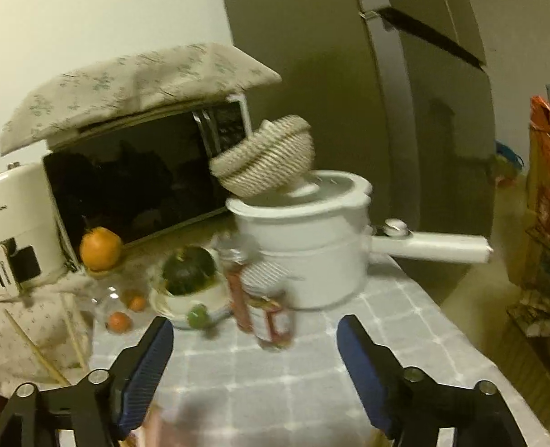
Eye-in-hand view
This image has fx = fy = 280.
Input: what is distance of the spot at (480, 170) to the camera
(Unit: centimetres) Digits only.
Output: 77.2
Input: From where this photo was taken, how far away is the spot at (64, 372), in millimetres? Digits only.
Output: 451
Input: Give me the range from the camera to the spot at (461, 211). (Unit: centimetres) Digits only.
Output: 69.2
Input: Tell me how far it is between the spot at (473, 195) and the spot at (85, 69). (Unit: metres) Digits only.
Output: 1.098
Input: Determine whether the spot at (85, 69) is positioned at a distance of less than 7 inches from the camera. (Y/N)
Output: N
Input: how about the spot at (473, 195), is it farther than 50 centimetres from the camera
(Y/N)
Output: Y
